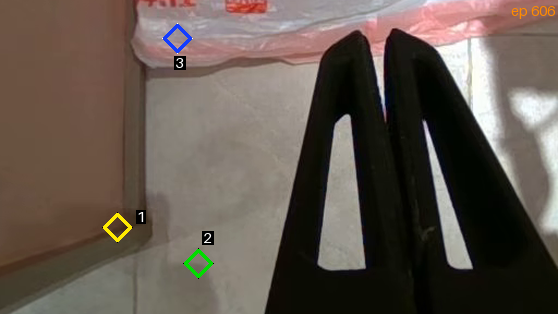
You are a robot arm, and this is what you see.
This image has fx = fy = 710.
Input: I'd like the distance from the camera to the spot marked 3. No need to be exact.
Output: 59 centimetres
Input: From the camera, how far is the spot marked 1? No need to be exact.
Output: 59 centimetres
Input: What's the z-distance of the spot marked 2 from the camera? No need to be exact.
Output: 66 centimetres
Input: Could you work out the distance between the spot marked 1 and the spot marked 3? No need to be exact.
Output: 16 centimetres
